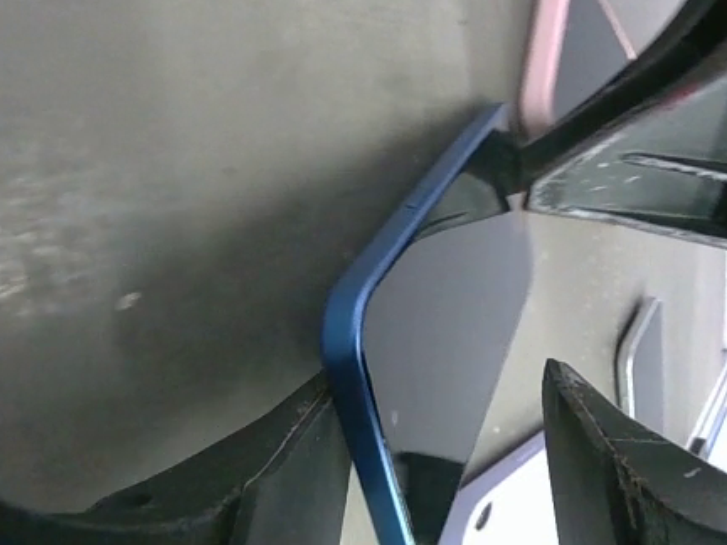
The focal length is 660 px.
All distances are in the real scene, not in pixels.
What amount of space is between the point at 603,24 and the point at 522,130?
8.4 centimetres

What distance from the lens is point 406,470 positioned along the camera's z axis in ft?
0.482

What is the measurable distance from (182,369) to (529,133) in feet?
0.543

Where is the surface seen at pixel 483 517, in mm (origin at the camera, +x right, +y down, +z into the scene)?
(46, 95, 248)

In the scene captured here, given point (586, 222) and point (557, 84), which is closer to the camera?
point (557, 84)

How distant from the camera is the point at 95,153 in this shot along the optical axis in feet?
0.395

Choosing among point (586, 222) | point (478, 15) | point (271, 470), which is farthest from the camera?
point (586, 222)

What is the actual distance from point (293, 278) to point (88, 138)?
0.057 metres

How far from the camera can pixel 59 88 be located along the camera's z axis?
0.377ft

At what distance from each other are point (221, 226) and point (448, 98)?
99mm

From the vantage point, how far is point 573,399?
11.3 cm

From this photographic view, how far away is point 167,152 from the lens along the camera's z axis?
0.131 metres

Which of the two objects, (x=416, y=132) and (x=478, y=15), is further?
(x=478, y=15)

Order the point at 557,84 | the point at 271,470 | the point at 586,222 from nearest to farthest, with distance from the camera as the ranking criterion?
the point at 271,470, the point at 557,84, the point at 586,222

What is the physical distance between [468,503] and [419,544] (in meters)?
0.084

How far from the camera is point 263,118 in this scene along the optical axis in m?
0.150

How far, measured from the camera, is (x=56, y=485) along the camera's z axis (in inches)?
4.65

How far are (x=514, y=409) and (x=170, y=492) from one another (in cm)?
20.9

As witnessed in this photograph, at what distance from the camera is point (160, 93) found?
5.11 inches

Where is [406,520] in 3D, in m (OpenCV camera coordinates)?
(0.009, 0.055, 0.143)

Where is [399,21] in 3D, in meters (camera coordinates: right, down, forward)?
(0.010, -0.071, 0.187)

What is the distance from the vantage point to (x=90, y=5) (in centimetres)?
11.8

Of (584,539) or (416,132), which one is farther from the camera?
(416,132)
